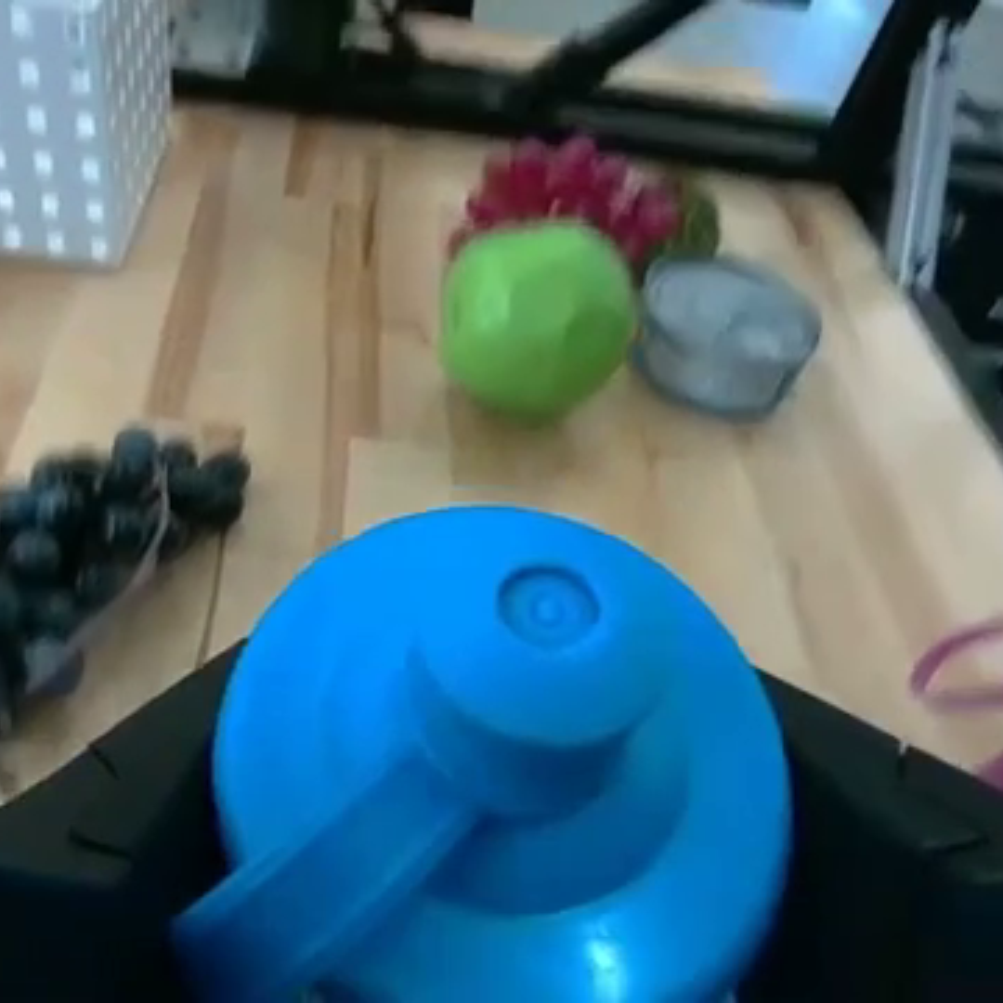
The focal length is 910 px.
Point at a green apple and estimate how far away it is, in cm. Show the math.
Location: (539, 288)
Endpoints: (444, 321), (636, 321)
Span in pixels = 636 - 444 = 192 px
Actual span: about 7.8 cm
Distance = focal length * actual span / span in pixels = 910 * 7.8 / 192 = 37.0 cm
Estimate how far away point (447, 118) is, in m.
0.569
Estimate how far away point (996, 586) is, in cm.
37.8
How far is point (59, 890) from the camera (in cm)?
4.8
